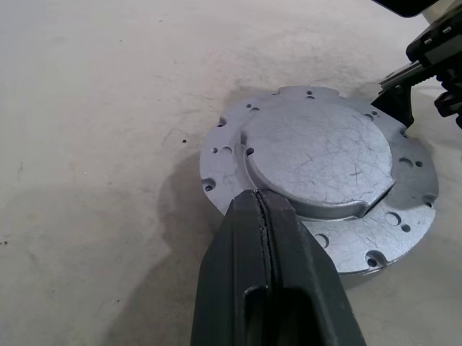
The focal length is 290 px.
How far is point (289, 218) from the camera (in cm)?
7.2
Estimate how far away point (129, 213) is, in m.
0.131
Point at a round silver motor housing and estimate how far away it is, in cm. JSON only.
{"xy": [358, 180], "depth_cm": 10.3}
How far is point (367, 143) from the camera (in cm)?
11.5
